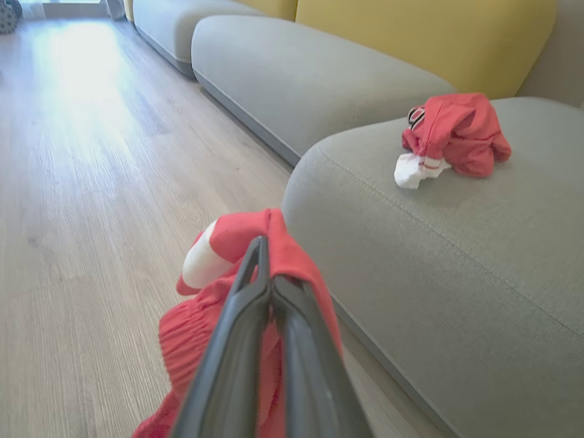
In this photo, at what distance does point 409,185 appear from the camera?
0.435m

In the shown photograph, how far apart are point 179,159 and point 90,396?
30.59 inches

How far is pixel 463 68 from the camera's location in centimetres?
104.1

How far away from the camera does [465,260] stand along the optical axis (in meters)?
0.379

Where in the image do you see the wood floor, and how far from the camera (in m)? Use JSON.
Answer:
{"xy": [43, 182], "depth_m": 0.862}

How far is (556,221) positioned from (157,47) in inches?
91.40

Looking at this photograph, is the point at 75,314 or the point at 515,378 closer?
the point at 515,378

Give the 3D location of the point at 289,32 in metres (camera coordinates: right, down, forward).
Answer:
(-0.013, -0.799, 1.242)

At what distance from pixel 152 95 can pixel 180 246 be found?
108.4cm

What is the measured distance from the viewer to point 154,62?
1.858m

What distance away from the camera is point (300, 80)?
89.0 cm

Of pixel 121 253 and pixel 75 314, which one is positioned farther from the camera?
pixel 121 253

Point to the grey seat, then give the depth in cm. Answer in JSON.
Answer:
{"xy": [469, 256], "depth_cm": 37.8}

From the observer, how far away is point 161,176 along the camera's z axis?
3.185 feet

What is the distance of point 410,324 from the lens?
1.444 feet

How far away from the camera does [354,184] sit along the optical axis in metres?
0.485

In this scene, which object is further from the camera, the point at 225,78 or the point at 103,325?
the point at 225,78

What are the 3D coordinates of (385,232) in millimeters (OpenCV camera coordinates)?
(135, 20, 441)

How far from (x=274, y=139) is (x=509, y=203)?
2.697 feet
